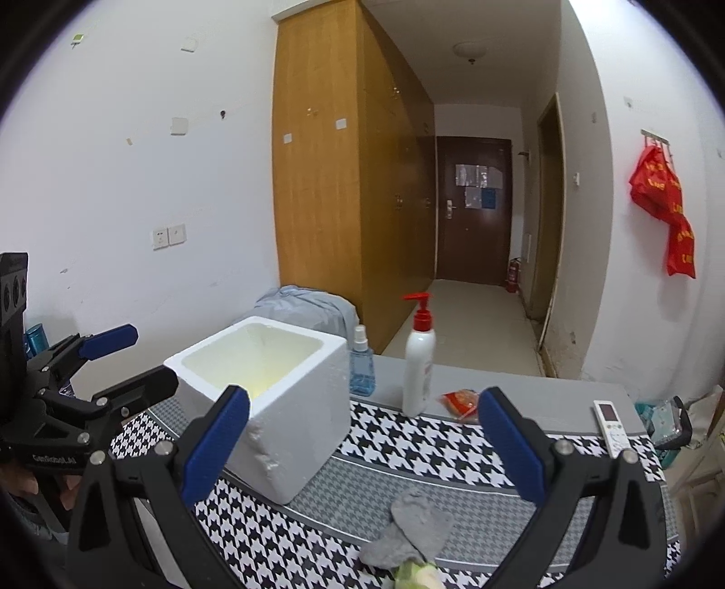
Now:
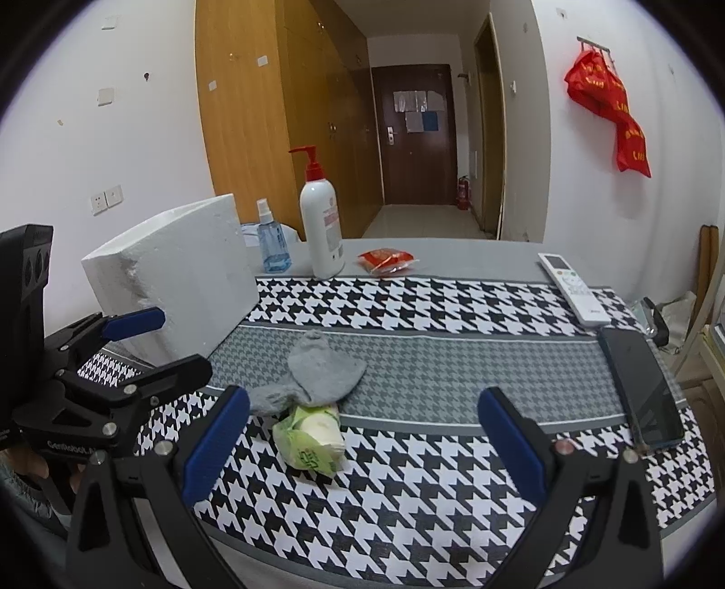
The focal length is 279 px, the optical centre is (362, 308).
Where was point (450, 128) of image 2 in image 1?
[506, 207]
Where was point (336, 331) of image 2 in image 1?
[427, 481]
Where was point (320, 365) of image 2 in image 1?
[424, 524]
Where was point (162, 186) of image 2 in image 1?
[226, 234]
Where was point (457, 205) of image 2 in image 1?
[505, 287]
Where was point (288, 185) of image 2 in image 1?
[353, 257]
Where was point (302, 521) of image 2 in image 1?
out of view
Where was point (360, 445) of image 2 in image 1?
[446, 580]
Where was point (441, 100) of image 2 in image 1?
[501, 177]
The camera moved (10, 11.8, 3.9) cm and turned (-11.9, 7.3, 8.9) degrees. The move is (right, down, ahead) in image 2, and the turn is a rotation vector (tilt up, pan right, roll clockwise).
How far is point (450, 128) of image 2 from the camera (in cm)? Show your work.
Match in image 1: (506, 207)
Lens distortion: too large to triangulate
Depth by eye ≈ 293.3 cm
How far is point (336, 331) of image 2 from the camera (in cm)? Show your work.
Match in image 1: (427, 481)
Lens distortion: too large to triangulate
Depth by eye ≈ 31.1 cm
